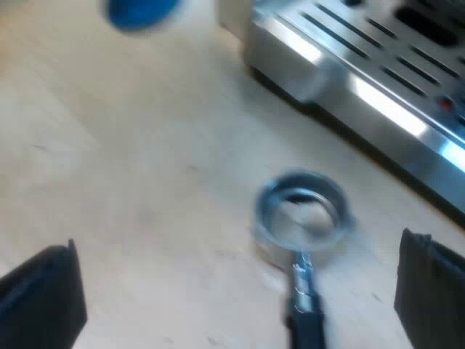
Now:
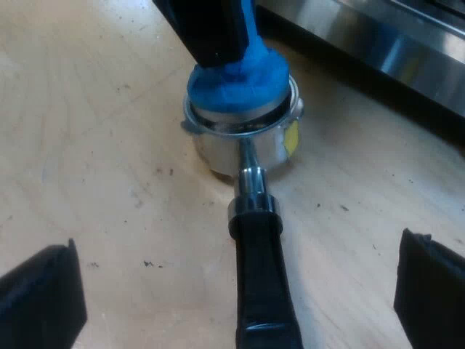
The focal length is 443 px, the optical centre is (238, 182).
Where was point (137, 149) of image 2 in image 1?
[200, 230]
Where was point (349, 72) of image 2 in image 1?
[384, 158]
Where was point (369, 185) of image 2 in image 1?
hidden
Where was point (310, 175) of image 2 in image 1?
[348, 263]
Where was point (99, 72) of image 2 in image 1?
[163, 147]
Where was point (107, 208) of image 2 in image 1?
[179, 287]
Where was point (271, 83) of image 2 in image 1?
moved
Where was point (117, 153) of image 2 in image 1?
[183, 233]
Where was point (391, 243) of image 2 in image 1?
hidden
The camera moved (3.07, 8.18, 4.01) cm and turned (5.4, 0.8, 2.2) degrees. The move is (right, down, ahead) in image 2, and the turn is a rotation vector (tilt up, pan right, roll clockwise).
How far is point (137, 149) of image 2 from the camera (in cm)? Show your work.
In image 1: (200, 230)
Lens distortion: small
With the camera's turn undone = (200, 230) rotated by (-5.4, -0.8, -2.2) degrees = (196, 274)
Parallax in y = 274 − 149 = 125 px
Pixels from centre = 274 − 182 = 92 px
Depth = (focal length × move down − pixels from centre × move ahead) ÷ parallax = (443 × 8.18 − 92 × 4.01) ÷ 125 = (3623.74 − 368.92) ÷ 125 = 3254.82 ÷ 125 = 26.0 cm
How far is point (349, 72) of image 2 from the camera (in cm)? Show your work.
In image 1: (384, 158)
Lens distortion: small
With the camera's turn undone = (384, 158) rotated by (-5.4, -0.8, -2.2) degrees = (377, 194)
Parallax in y = 194 − 72 = 122 px
Pixels from centre = 194 − 182 = 12 px
Depth = (focal length × move down − pixels from centre × move ahead) ÷ parallax = (443 × 8.18 − 12 × 4.01) ÷ 122 = (3623.74 − 48.12) ÷ 122 = 3575.62 ÷ 122 = 29.3 cm
